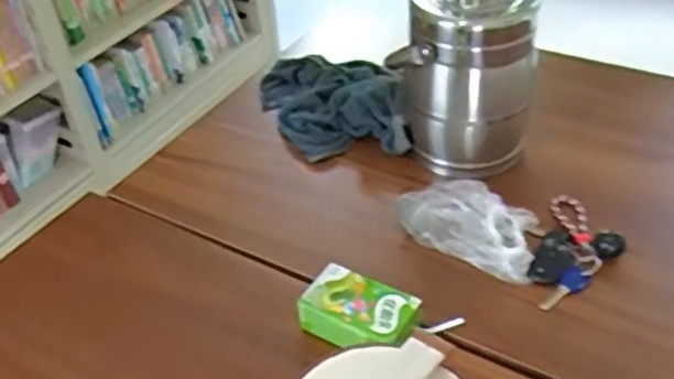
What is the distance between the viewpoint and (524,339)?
0.693 meters

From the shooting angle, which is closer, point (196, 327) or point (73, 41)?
point (196, 327)

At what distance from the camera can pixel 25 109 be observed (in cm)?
184.8

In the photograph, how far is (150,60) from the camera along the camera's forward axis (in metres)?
2.180

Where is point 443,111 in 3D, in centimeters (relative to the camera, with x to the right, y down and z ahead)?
(13.1, -9.6, 87.8)

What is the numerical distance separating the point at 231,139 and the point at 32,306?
13.44 inches

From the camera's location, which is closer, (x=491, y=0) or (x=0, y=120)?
(x=491, y=0)

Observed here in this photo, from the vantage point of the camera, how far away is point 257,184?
3.082ft

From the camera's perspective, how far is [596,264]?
2.506ft

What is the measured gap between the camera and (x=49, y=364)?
73.0 cm

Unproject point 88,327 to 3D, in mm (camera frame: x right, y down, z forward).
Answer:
(-268, 149, 767)

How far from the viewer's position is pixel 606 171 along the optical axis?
0.963 m

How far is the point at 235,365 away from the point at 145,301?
0.143m

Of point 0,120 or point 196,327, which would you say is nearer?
point 196,327

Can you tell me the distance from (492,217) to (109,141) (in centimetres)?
154.4

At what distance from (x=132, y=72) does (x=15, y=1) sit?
46.1 cm

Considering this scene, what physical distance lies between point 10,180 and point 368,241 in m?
1.382

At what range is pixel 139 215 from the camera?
2.932 ft

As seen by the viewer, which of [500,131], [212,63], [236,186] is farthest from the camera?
[212,63]

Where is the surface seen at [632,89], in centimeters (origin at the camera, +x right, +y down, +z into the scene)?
(46.3, -15.6, 111.5)

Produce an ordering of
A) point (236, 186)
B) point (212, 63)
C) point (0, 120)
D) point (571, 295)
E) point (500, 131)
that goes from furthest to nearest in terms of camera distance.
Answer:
1. point (212, 63)
2. point (0, 120)
3. point (236, 186)
4. point (500, 131)
5. point (571, 295)

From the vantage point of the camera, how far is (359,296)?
2.334 feet

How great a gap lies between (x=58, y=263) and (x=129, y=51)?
136.7 cm
